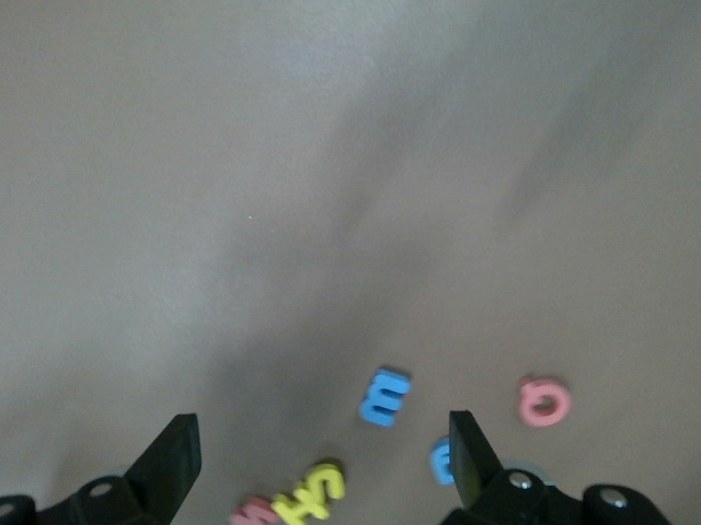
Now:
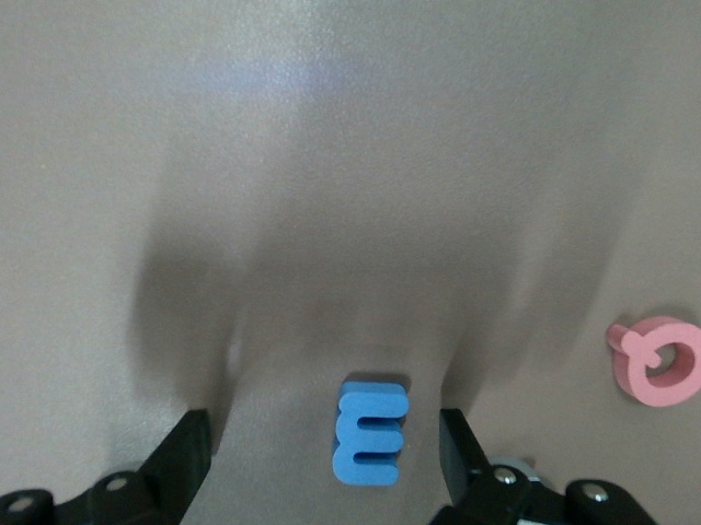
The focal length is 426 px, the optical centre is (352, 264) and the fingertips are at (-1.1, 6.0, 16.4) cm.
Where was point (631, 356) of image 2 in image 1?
[527, 395]
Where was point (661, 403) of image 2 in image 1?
[538, 423]
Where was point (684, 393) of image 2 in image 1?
[551, 420]
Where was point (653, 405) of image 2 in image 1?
[534, 424]
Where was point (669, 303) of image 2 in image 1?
[556, 374]
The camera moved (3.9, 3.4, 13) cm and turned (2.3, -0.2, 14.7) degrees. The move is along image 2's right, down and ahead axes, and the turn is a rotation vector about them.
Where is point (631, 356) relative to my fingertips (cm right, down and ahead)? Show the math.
Match in image 1: (527, 395)
Lens distortion: small
Corrected for the turn = (527, 395) rotated by (-2.3, 0.2, -14.7) degrees = (561, 364)
Disparity in x = 561 - 631 = -70 px
Pixels from centre = 561 - 352 = 209 px
Depth = (focal length * move right - pixels from centre * move ahead) / disparity = (426 * 3.9 - 209 * 13) / (-70) = (1661.4 - 2717) / (-70) = -1055.6 / (-70) = 15.1 cm
Right of the camera = (x - centre x) * depth / focal length = (631 - 352) * 15.1 / 426 = 9.9 cm
Down from the camera = (y - centre y) * depth / focal length = (356 - 264) * 15.1 / 426 = 3.3 cm
Offset = (right, down, depth) - fingertips = (9.9, 3.3, 15.1) - (-1.1, 6.0, 16.4) = (11.0, -2.7, -1.3) cm
If I closed now, would that point be between the fingertips? no
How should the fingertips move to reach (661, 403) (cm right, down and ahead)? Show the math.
Match in image 1: (538, 423)
Lens distortion: small
Corrected for the turn = (538, 423) rotated by (-2.3, 0.2, -14.7) degrees = (579, 389)
Disparity in x = 579 - 661 = -82 px
Pixels from centre = 579 - 352 = 227 px
Depth = (focal length * move right - pixels from centre * move ahead) / disparity = (426 * 3.9 - 227 * 13) / (-82) = (1661.4 - 2951) / (-82) = -1289.6 / (-82) = 15.7 cm
Right of the camera = (x - centre x) * depth / focal length = (661 - 352) * 15.7 / 426 = 11.4 cm
Down from the camera = (y - centre y) * depth / focal length = (403 - 264) * 15.7 / 426 = 5.1 cm
Offset = (right, down, depth) - fingertips = (11.4, 5.1, 15.7) - (-1.1, 6.0, 16.4) = (12.5, -0.9, -0.7) cm
If I closed now, would that point be between the fingertips? no
